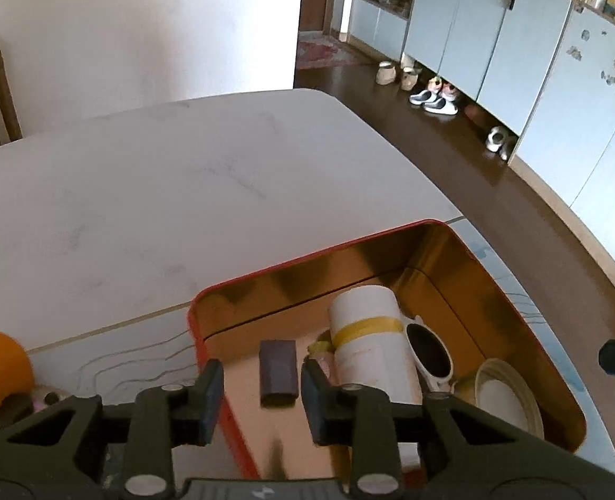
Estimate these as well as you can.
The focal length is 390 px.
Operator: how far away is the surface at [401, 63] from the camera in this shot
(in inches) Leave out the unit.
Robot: 90.4
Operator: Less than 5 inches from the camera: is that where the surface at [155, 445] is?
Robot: yes
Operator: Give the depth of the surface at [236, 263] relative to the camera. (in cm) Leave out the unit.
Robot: 29.5
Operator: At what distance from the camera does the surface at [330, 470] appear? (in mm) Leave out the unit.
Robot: 205
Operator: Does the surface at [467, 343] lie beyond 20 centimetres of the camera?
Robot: yes
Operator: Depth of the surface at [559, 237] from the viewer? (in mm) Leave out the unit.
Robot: 1579
